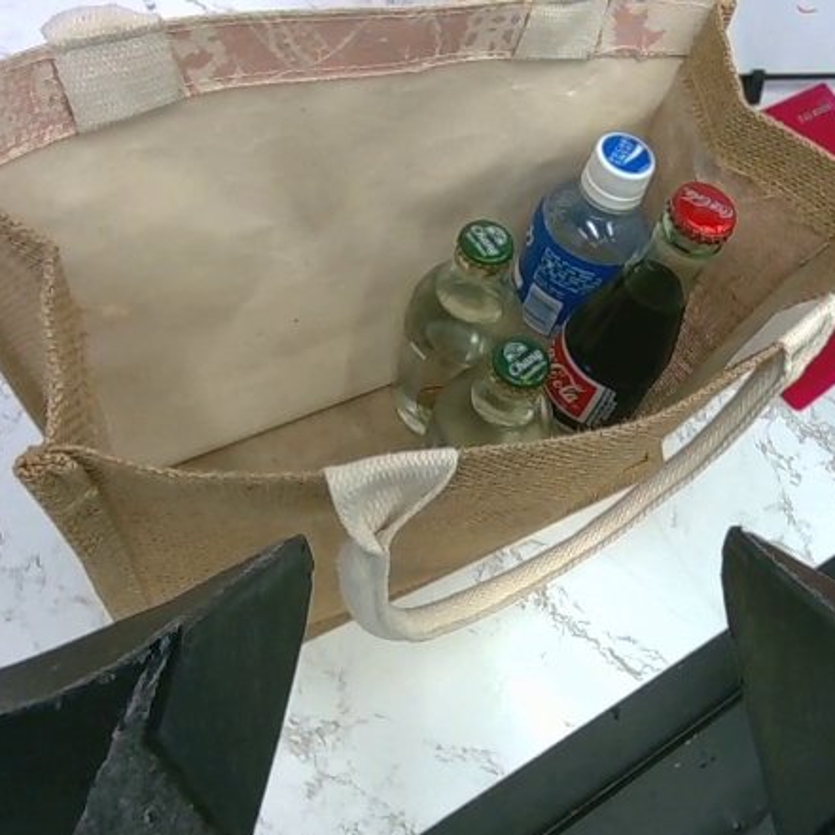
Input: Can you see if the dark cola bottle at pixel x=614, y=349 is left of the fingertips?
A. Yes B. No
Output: B
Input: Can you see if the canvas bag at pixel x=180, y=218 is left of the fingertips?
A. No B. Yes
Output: B
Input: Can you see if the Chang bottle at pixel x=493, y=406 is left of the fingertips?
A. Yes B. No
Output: A
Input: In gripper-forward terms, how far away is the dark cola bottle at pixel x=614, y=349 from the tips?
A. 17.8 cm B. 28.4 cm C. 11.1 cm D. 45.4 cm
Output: A
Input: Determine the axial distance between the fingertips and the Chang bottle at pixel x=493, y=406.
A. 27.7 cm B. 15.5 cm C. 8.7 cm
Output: B
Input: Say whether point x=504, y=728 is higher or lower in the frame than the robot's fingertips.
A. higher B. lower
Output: B
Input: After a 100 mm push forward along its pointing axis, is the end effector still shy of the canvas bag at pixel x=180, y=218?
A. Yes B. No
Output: A
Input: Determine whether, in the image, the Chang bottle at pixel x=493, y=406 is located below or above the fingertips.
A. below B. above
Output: B
